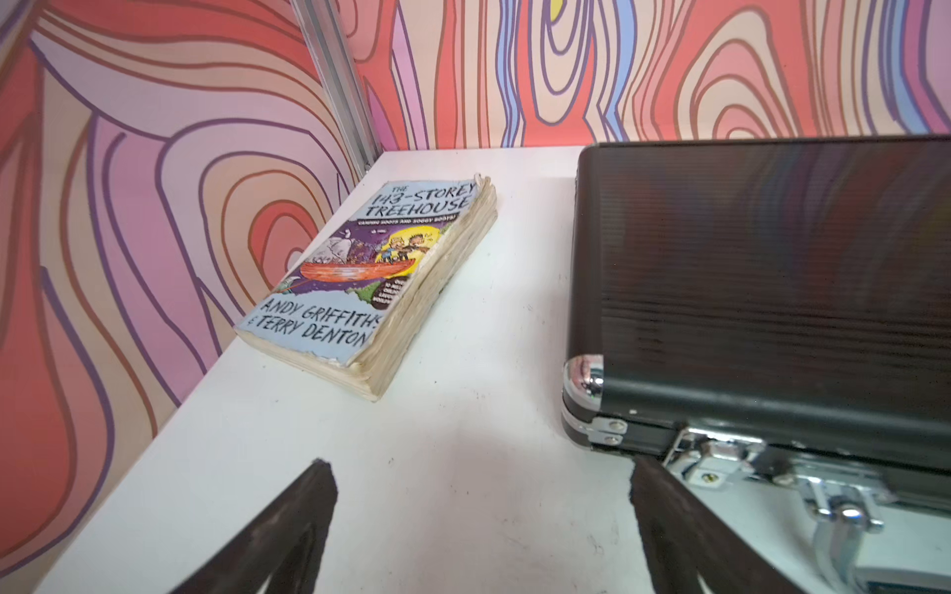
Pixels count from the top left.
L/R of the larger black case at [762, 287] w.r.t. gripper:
Right.
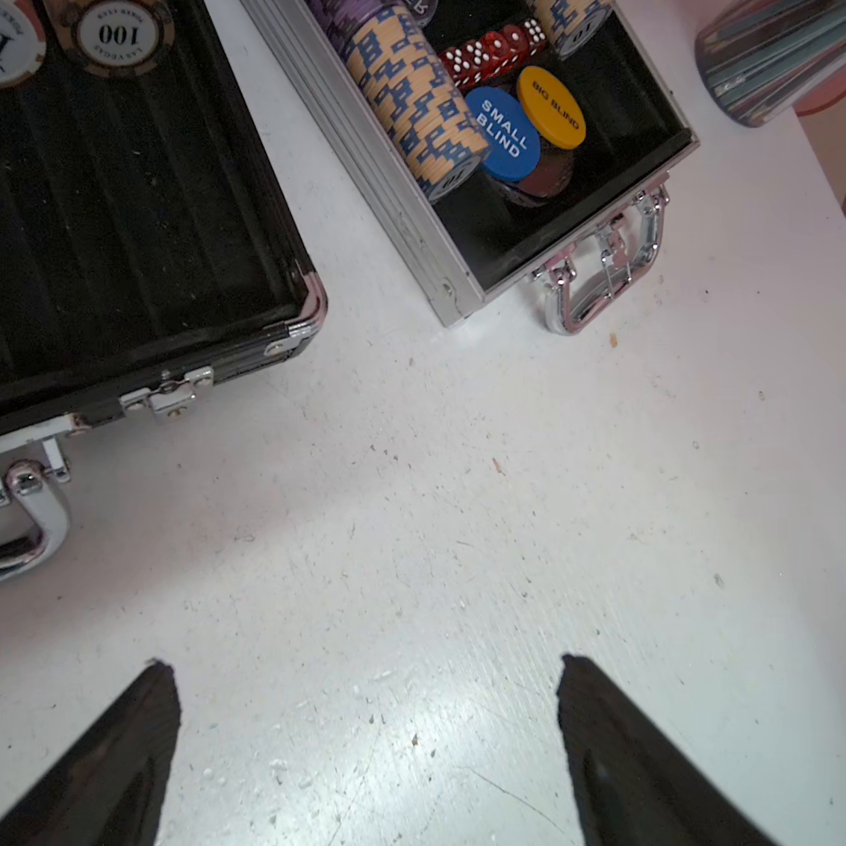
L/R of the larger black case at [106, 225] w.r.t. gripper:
Left.
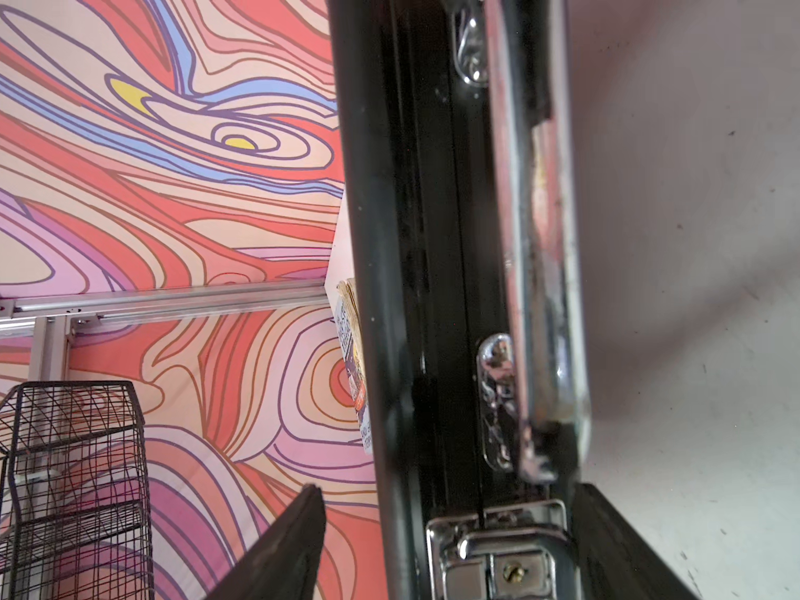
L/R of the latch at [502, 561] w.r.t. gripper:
Right.
